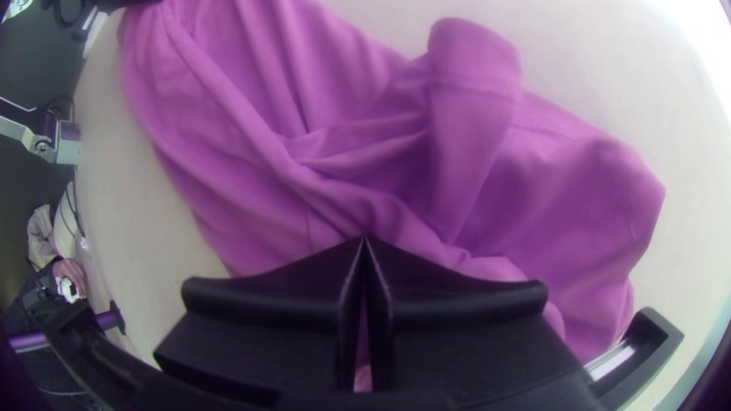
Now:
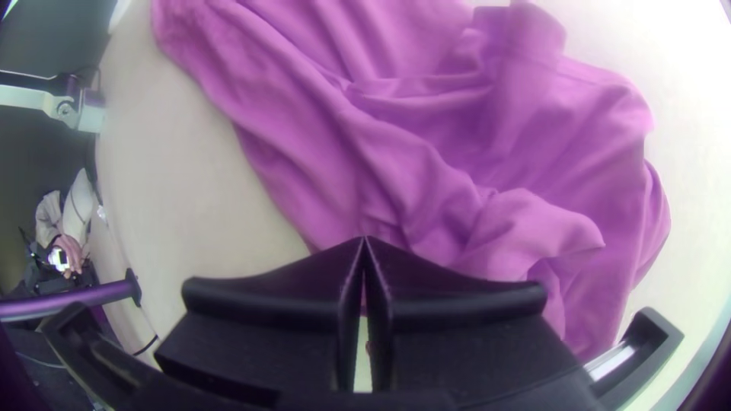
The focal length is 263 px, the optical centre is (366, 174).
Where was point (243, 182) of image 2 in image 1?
[187, 250]
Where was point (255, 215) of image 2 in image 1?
hidden
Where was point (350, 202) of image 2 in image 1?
hidden
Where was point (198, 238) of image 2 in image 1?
[161, 290]
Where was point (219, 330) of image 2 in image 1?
on the gripper
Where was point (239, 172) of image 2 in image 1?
[183, 240]
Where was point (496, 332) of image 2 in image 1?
on the gripper
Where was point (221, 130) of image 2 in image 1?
[166, 196]
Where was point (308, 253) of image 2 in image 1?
hidden
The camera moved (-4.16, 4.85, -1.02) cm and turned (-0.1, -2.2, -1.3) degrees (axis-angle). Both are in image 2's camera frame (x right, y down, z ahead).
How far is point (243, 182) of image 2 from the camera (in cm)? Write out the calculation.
Match in image 1: (187, 250)
Lens distortion: too large to triangulate
Estimated depth ≈ 17.3 cm
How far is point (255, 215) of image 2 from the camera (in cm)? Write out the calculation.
Match in image 1: hidden, so can't triangulate
Estimated depth ≈ 16.9 cm
